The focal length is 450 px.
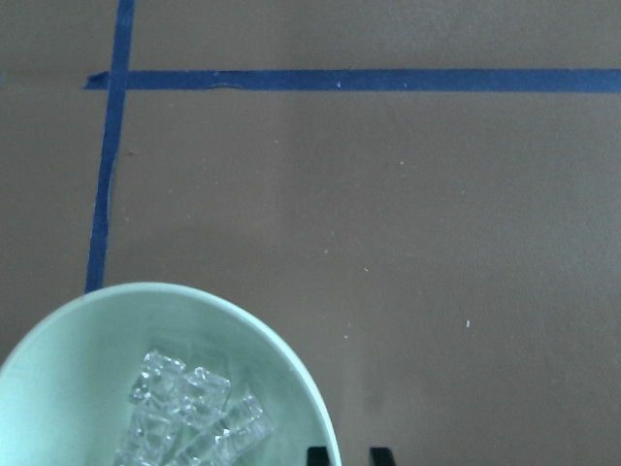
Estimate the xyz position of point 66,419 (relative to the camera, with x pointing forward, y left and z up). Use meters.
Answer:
(0.191, 0.105, -0.080)

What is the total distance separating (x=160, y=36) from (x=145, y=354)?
6.12 inches

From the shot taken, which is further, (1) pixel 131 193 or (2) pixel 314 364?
(1) pixel 131 193

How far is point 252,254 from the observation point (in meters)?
0.21

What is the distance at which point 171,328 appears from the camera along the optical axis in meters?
0.20

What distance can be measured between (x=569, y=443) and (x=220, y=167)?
7.53 inches

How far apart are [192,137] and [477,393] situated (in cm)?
17.4

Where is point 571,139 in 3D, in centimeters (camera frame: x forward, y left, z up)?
(18.9, -11.0, 3.9)

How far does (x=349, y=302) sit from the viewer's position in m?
0.20

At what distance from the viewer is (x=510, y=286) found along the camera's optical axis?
0.19 meters

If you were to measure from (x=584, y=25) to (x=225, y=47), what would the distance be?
0.16 metres

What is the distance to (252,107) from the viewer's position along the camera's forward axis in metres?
0.21

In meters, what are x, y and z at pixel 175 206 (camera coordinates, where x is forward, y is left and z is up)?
(0.218, 0.066, 0.012)

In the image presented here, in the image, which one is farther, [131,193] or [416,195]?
[131,193]

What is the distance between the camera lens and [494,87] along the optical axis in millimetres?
196

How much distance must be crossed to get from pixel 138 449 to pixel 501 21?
9.76 inches

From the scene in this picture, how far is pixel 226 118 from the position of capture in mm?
217

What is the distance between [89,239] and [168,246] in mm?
43

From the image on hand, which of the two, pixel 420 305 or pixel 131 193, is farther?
pixel 131 193

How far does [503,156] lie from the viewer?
19.4 centimetres

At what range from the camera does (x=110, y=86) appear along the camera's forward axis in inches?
9.02
